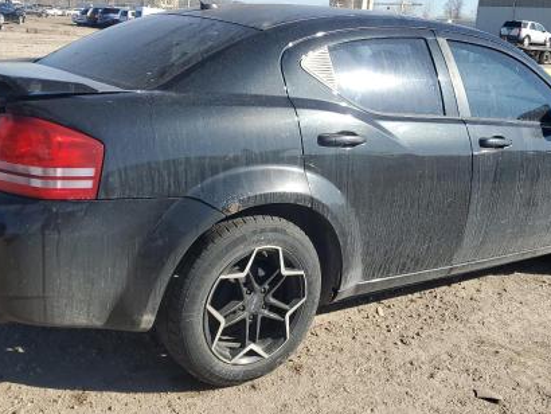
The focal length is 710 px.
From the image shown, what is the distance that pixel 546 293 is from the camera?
14.9 ft

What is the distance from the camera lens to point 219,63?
3.07m

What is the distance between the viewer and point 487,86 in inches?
156

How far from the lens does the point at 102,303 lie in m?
2.80

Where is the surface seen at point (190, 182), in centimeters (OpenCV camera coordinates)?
(-34, -10, 282)

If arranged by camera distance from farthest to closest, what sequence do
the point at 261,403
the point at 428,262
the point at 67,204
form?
the point at 428,262 > the point at 261,403 > the point at 67,204

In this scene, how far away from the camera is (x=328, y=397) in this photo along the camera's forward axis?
317 cm

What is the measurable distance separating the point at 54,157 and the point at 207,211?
622 millimetres

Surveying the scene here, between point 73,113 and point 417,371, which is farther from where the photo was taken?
point 417,371

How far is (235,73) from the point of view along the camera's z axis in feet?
10.1

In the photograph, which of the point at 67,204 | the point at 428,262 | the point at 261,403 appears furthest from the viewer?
the point at 428,262

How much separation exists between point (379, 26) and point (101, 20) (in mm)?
46737

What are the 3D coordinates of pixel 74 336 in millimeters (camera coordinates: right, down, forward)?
(-985, 635, 3521)

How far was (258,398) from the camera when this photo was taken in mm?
3145

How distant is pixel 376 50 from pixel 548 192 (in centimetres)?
147

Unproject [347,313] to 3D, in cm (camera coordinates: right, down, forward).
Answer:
(41, 60, 403)

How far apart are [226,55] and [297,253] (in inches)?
36.5

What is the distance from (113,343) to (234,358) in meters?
0.70

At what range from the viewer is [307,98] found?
318cm

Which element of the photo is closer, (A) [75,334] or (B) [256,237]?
(B) [256,237]

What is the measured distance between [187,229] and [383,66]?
1.38 m

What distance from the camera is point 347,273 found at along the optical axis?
11.2 feet

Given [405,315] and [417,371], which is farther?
[405,315]
